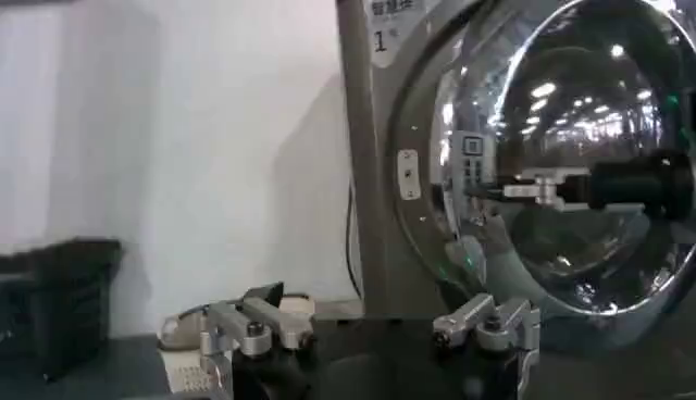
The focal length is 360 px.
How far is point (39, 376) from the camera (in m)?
1.142
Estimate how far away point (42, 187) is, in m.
1.375
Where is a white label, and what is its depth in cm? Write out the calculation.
Position in the image: (407, 160)
Edge pixels: (406, 150), (410, 199)
Size in the image = sqrt((410 - 406)^2 + (199 - 150)^2) = 49 px
Real size ≈ 8.4 cm
Depth = focal length * real size / size in the image = 360 * 8.4 / 49 = 61.7 cm
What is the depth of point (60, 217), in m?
1.385
